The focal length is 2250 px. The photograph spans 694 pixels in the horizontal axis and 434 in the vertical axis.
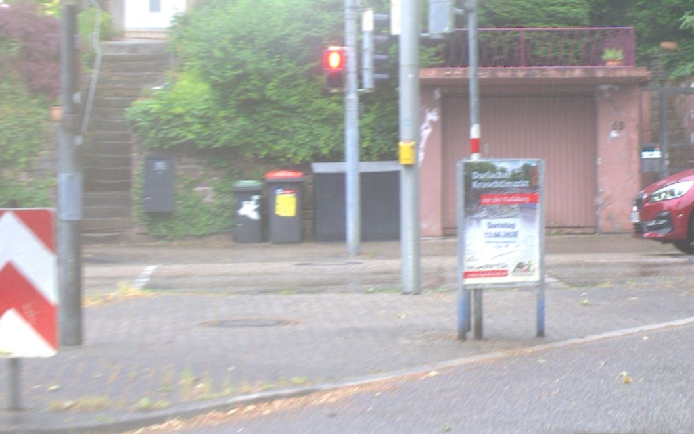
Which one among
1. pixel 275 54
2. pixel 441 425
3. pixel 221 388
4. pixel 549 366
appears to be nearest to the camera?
pixel 441 425

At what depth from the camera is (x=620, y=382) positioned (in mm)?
13047

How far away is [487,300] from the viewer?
16.3 m

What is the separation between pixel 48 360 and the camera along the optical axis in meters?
14.0

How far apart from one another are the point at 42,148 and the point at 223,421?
2239 centimetres

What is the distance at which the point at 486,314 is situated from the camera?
16196 millimetres

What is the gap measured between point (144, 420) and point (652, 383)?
313cm

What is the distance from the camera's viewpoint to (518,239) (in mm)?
15829

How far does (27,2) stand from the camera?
34.8 m

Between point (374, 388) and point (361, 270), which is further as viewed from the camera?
point (374, 388)

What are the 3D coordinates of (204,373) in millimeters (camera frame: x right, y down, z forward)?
(-806, 879, 12772)

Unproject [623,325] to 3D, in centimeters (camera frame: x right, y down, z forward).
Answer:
(203, 79, 1653)

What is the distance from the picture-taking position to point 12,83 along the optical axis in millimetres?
33929

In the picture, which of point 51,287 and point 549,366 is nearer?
point 51,287

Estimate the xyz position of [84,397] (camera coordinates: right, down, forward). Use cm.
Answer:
(-135, 92, 1162)

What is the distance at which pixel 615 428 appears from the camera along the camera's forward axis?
11.3 m

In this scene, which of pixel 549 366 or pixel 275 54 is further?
pixel 275 54

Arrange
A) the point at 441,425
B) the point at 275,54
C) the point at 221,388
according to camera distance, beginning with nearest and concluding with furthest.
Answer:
the point at 441,425 → the point at 221,388 → the point at 275,54

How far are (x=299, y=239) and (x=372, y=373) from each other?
194 cm

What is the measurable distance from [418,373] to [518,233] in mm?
2506

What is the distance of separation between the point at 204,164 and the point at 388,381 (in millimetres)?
20729

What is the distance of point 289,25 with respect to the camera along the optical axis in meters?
33.7

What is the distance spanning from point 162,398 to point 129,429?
28 centimetres
